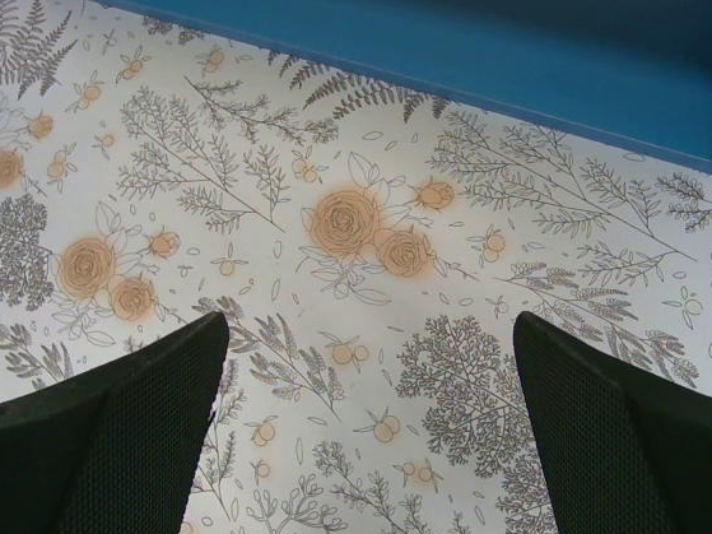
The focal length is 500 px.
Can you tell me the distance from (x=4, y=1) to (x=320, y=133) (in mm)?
292

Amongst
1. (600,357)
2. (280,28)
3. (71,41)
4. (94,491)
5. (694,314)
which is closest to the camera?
(94,491)

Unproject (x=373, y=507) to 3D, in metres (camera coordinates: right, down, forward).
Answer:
(0.010, 0.126, 0.263)

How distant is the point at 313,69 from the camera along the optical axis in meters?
0.328

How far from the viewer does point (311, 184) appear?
1.017 feet

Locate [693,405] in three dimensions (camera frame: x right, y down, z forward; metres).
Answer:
(0.054, 0.022, 0.078)

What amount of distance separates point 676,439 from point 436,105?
0.268 metres

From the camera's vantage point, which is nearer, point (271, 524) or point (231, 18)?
point (271, 524)

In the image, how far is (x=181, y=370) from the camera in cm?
11.5

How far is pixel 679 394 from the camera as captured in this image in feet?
0.277

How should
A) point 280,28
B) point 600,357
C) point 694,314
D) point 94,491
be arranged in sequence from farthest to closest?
1. point 280,28
2. point 694,314
3. point 600,357
4. point 94,491

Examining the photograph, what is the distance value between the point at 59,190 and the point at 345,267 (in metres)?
0.210

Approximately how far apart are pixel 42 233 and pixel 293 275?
180mm

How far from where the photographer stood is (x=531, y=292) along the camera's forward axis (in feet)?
0.887

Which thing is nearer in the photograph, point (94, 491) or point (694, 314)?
point (94, 491)

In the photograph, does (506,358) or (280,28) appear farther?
(280,28)

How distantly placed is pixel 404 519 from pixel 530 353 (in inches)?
6.61

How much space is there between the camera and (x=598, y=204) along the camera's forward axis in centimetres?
27.3

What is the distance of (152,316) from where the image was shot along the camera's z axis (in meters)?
0.311

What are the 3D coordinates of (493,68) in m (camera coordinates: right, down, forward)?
(0.082, -0.118, 0.292)

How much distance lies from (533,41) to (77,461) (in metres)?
0.307

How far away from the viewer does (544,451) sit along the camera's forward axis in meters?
0.121

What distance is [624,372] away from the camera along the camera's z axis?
0.095 meters
